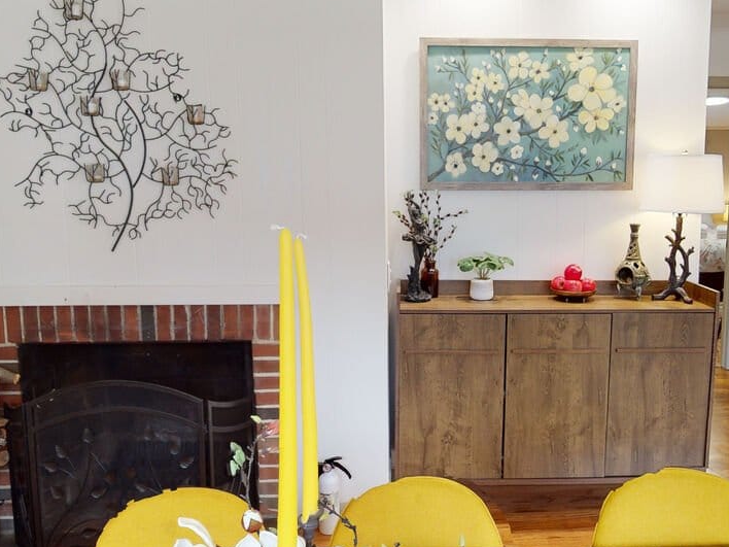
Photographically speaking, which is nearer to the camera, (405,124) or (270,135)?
(270,135)

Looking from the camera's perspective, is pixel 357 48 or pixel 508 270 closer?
pixel 357 48

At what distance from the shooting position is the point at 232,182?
9.46 ft

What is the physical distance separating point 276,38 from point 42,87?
893 millimetres

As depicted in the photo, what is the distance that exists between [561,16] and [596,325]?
144 cm

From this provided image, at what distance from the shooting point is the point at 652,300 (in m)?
3.22

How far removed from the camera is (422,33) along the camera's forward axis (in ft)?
10.8

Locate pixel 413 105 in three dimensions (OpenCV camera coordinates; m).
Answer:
(0.25, -0.80, 3.38)

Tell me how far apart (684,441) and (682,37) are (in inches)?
73.7

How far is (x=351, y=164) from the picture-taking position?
9.38 feet

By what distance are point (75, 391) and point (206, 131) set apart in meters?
1.08

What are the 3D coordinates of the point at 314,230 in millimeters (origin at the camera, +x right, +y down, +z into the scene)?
(-178, -178, 2918)

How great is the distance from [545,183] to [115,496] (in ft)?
7.34

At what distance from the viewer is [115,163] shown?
9.48 feet

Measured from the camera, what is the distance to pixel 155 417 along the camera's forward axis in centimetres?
280

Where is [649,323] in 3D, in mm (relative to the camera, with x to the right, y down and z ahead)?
(1260, 217, 3029)

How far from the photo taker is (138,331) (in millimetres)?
2978

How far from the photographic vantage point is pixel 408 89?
3.36 meters

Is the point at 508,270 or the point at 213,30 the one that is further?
the point at 508,270

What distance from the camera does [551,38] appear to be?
10.7ft

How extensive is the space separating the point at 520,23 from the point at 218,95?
144cm
